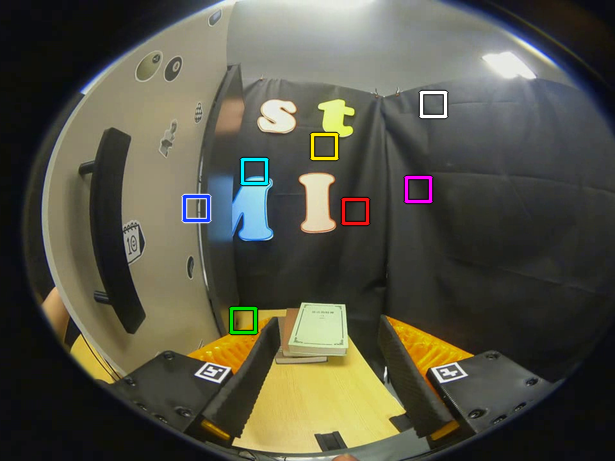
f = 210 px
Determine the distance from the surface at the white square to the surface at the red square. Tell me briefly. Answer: approx 71.1 centimeters
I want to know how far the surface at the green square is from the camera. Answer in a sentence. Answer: It's 65.7 centimeters away.
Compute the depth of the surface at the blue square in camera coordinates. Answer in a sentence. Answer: It's about 35.1 centimeters away.
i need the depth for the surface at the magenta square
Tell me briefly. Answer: About 73.8 centimeters from the camera.
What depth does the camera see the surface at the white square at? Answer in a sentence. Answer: The depth is 63.6 centimeters.
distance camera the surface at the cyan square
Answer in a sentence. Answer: The surface at the cyan square sits about 76.6 centimeters away.
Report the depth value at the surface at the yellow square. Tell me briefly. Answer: 80.8 centimeters from the camera.
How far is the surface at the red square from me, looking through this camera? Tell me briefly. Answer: Looks like 81.2 centimeters.
